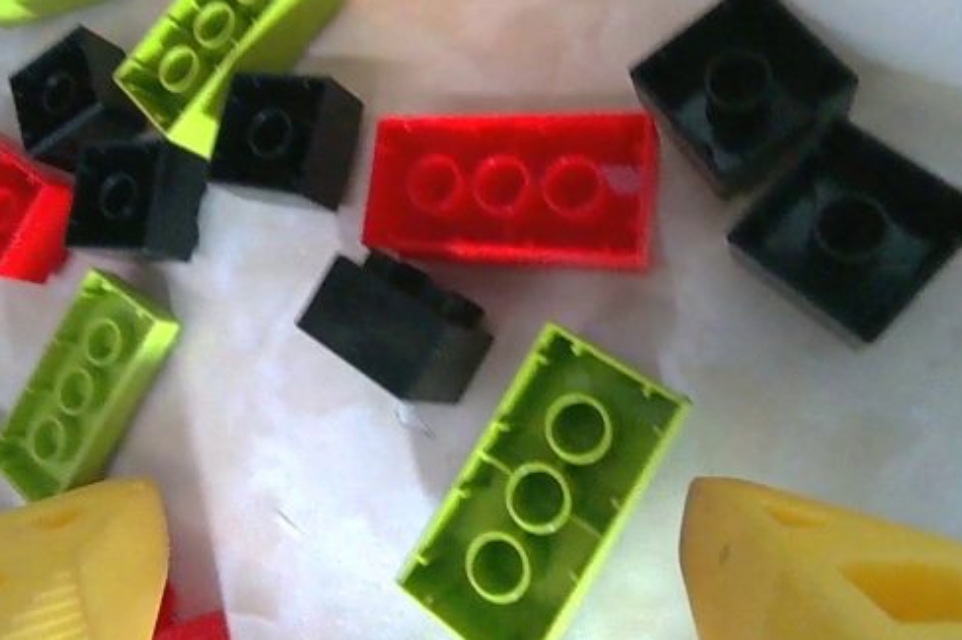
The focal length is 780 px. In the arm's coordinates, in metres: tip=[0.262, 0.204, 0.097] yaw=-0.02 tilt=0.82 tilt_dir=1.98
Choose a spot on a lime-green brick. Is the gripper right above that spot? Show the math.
Lime-green brick: pixel (513, 546)
Going straight down, the gripper lands at: (562, 489)
Offset right in the picture ~ -0.010 m
Offset up in the picture ~ -0.010 m
Picture right, in the arm's axes = (cos(yaw), sin(yaw)) = (cos(-0.02), sin(-0.02)) = (1.000, -0.020)
Picture up, in the arm's axes = (-sin(yaw), cos(yaw)) = (0.020, 1.000)
Move = offset right * picture right + offset up * picture up = -0.010 * (1.000, -0.020) + (-0.010) * (0.020, 1.000) = (-0.010, -0.010) m
Goal = tip + move = (0.262, 0.204) + (-0.010, -0.010) = (0.252, 0.194) m
Length of the move = sqrt((-0.010)**2 + (-0.010)**2) = 0.014 m
Lined up (within 0.02 m)? 0.014 < 0.02, so yes
